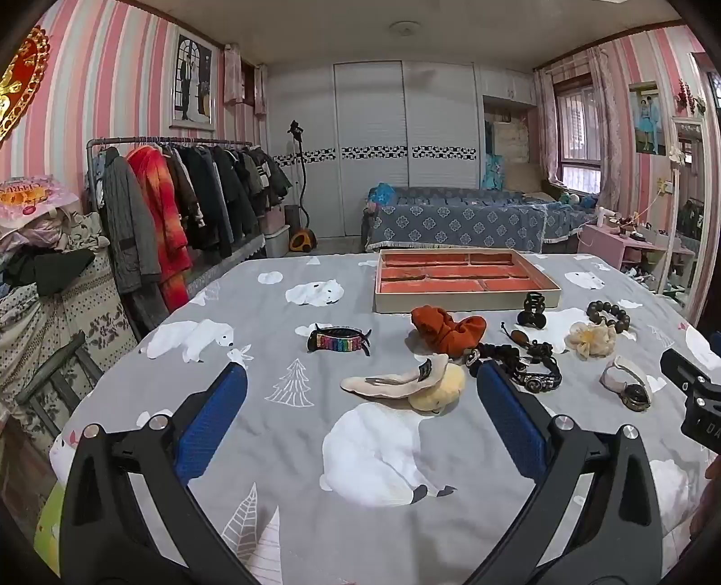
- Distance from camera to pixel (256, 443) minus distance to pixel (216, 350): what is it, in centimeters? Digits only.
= -13.6
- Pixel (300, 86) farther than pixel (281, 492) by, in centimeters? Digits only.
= 278.8
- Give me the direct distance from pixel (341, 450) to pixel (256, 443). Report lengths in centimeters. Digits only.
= 8.0
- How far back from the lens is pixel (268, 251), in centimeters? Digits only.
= 296.5
